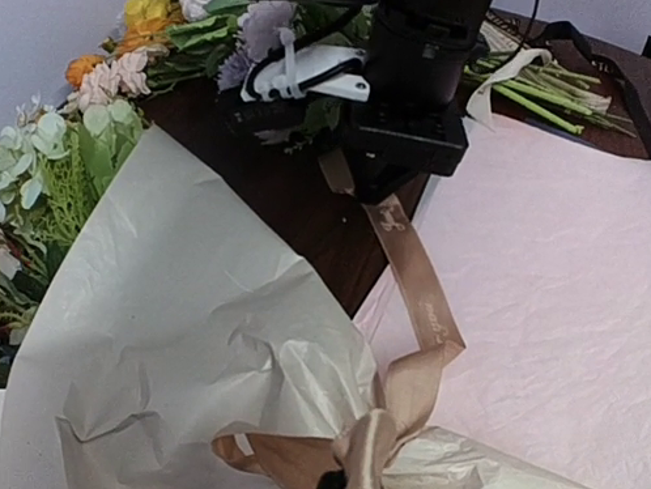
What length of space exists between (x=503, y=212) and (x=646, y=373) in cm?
15.5

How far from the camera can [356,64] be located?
237 millimetres

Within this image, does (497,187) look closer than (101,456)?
No

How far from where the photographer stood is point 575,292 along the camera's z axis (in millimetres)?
260

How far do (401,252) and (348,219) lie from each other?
5.2 cm

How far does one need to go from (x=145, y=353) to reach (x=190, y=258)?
69 millimetres

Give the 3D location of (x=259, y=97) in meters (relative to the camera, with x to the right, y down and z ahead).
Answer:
(-0.038, -0.084, 0.241)

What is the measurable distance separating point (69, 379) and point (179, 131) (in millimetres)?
283

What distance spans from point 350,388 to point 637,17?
0.677 metres

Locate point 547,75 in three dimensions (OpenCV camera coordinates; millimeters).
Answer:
(225, -177, 390)

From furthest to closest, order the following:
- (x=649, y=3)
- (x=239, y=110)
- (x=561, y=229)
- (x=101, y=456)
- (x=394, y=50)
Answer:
(x=649, y=3)
(x=561, y=229)
(x=239, y=110)
(x=394, y=50)
(x=101, y=456)

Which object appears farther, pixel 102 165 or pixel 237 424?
pixel 102 165

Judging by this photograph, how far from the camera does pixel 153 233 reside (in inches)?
10.47

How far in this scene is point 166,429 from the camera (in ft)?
0.600

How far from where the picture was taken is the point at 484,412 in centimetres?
22.4

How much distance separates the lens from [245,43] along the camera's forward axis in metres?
0.330

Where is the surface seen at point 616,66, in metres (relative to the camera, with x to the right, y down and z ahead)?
(0.343, -0.218, 0.415)

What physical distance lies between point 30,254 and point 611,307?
1.354ft

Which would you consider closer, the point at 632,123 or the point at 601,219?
the point at 601,219

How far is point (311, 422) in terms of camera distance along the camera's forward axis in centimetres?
17.4

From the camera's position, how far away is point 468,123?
0.375m

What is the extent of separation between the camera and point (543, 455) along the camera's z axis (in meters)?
0.201

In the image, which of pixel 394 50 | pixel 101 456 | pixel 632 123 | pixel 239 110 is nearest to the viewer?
pixel 101 456
